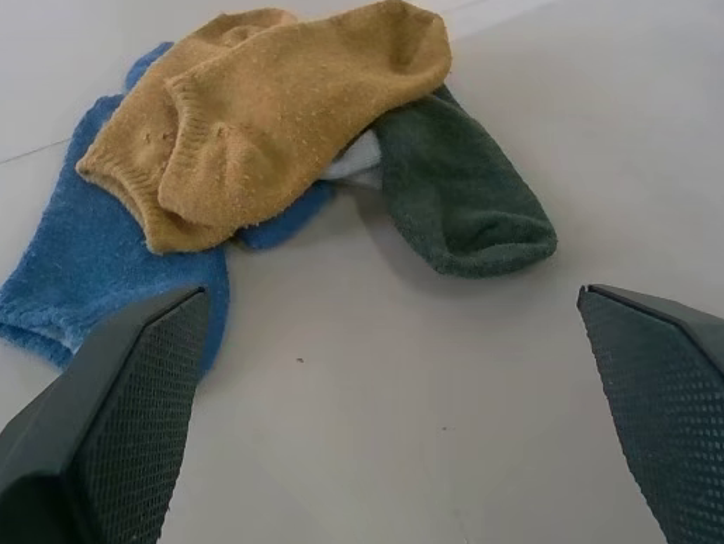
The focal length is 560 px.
Does the photo show a blue sock? Reply YES or NO.

YES

Point to a mustard-yellow sock, then give the depth in cm.

[272, 103], 23.9 cm

What's the camera depth reading for the dark green sock in cm? Leave out the unit.

23.4

